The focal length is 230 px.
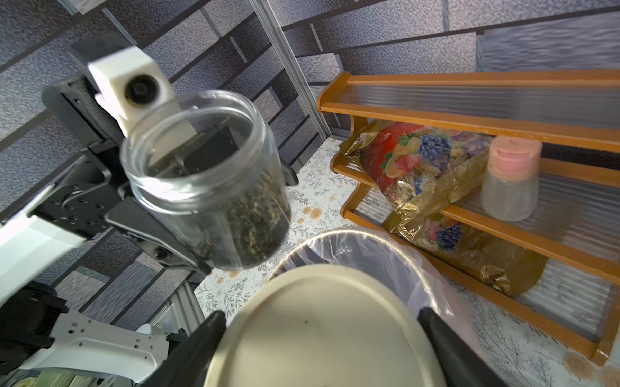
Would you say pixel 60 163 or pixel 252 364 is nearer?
pixel 252 364

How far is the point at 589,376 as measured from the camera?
12.00 inches

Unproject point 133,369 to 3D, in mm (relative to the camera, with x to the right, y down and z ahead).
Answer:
(-321, 299, 439)

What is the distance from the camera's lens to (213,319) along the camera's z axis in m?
0.092

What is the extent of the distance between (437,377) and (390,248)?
7.92 inches

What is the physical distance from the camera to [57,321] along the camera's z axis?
35.8 cm

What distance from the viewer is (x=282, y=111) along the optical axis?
839 mm

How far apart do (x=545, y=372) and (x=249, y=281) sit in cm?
62.6

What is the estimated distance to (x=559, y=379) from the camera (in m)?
0.316

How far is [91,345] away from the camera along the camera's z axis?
1.267 feet

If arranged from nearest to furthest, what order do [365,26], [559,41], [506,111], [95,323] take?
[506,111] → [559,41] → [95,323] → [365,26]

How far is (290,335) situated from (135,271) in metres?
0.805

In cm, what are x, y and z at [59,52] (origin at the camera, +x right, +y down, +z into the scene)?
(-50.3, -26.5, 48.3)

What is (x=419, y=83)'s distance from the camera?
375 millimetres

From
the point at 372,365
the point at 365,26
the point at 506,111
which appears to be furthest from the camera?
the point at 365,26

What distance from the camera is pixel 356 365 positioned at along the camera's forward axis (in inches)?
3.01

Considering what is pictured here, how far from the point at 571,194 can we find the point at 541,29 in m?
0.239

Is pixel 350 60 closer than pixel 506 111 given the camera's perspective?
No

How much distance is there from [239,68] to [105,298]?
28.21 inches

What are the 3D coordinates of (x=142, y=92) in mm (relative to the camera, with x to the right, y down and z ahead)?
(-106, -60, 151)

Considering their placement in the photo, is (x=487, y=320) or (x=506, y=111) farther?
(x=487, y=320)

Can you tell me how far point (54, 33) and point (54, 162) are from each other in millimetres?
243

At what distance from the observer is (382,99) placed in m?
0.399
